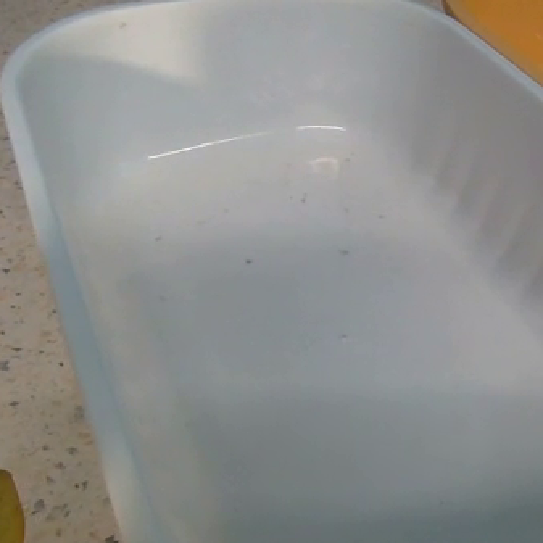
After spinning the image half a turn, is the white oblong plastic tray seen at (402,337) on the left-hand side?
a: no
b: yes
b
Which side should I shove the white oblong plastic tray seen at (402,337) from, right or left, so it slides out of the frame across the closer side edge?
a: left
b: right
a
